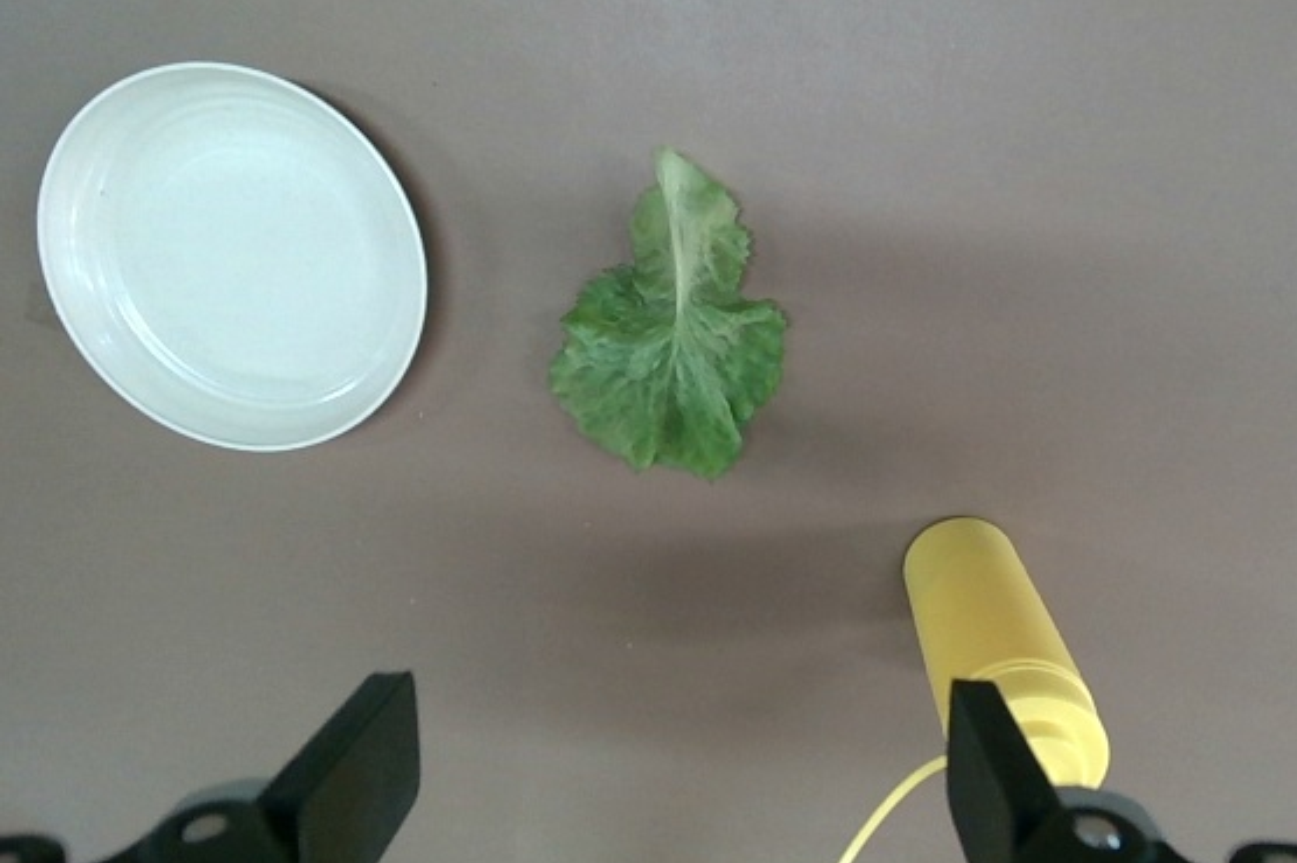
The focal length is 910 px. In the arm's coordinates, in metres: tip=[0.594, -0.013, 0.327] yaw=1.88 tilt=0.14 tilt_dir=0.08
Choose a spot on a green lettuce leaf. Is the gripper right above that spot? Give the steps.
Green lettuce leaf: at (672, 334)
Spot straight below the gripper: (743, 335)
Gap right in the picture ≈ -0.036 m
Gap up in the picture ≈ 0.001 m
Picture right, in the arm's axes = (cos(yaw), sin(yaw)) = (cos(1.88), sin(1.88)) = (-0.304, 0.953)
Picture up, in the arm's axes = (-sin(yaw), cos(yaw)) = (-0.953, -0.304)
Move = gap right * picture right + gap up * picture up = -0.036 * (-0.304, 0.953) + 0.001 * (-0.953, -0.304) = (0.010, -0.035) m
Target = tip + move = (0.594, -0.013) + (0.010, -0.035) = (0.604, -0.048) m
Distance to move = sqrt(0.010^2 + (-0.035)^2) = 0.036 m
Lined up (within 0.02 m)? 0.036 >= 0.02, so no
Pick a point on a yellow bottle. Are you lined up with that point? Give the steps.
Yellow bottle: at (1004, 651)
Spot straight below the gripper: (743, 335)
Gap right in the picture ≈ 0.110 m
Gap up in the picture ≈ -0.110 m
Picture right, in the arm's axes = (cos(yaw), sin(yaw)) = (cos(1.88), sin(1.88)) = (-0.304, 0.953)
Picture up, in the arm's axes = (-sin(yaw), cos(yaw)) = (-0.953, -0.304)
Move = gap right * picture right + gap up * picture up = 0.110 * (-0.304, 0.953) + (-0.110) * (-0.953, -0.304) = (0.071, 0.138) m
Target = tip + move = (0.594, -0.013) + (0.071, 0.138) = (0.665, 0.125) m
Distance to move = sqrt(0.071^2 + 0.138^2) = 0.155 m
Lined up (within 0.02 m)? 0.155 >= 0.02, so no
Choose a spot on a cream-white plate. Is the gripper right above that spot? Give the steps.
Cream-white plate: at (229, 255)
Spot straight below the gripper: (743, 335)
Gap right in the picture ≈ -0.270 m
Gap up in the picture ≈ 0.044 m
Picture right, in the arm's axes = (cos(yaw), sin(yaw)) = (cos(1.88), sin(1.88)) = (-0.304, 0.953)
Picture up, in the arm's axes = (-sin(yaw), cos(yaw)) = (-0.953, -0.304)
Move = gap right * picture right + gap up * picture up = -0.270 * (-0.304, 0.953) + 0.044 * (-0.953, -0.304) = (0.040, -0.271) m
Target = tip + move = (0.594, -0.013) + (0.040, -0.271) = (0.634, -0.284) m
Distance to move = sqrt(0.040^2 + (-0.271)^2) = 0.274 m
Lined up (within 0.02 m)? 0.274 >= 0.02, so no
